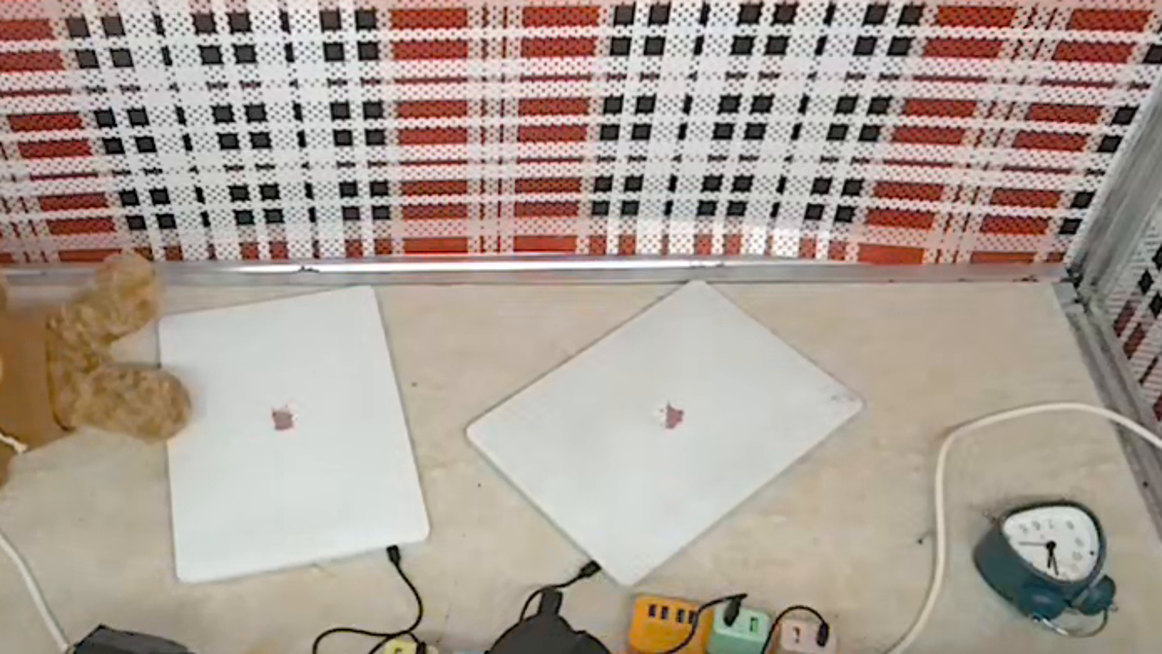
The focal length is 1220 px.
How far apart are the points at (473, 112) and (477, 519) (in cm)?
38.3
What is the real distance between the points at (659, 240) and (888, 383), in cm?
27.4
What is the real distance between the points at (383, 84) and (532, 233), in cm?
24.0
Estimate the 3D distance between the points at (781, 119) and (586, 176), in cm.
19.4
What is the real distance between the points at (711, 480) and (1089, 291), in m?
0.505
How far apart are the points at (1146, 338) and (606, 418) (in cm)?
54.6
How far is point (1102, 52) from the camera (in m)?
1.088
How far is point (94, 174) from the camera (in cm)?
119.7
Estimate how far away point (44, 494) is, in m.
1.068
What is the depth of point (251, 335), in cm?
117.2
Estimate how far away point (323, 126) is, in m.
1.161
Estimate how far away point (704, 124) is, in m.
1.172
